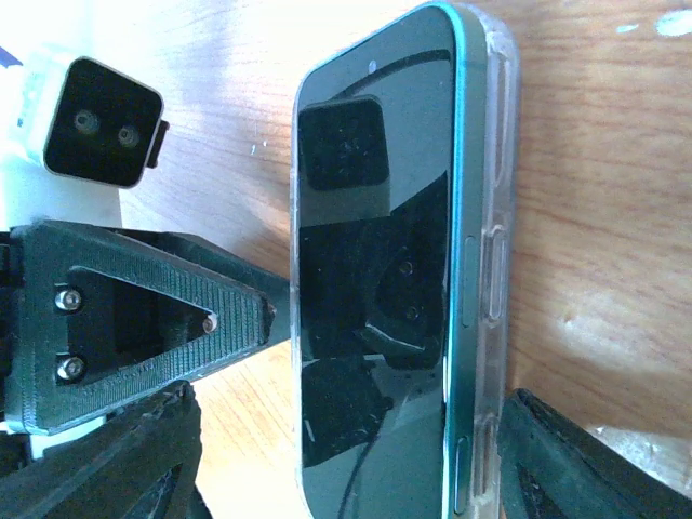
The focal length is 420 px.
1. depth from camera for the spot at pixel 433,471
3.6 in
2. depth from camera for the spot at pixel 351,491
4.5 in
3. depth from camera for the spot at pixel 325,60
4.6 in
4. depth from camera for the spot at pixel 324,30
5.5 in
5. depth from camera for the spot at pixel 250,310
4.7 in
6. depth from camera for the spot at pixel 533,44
3.4 in
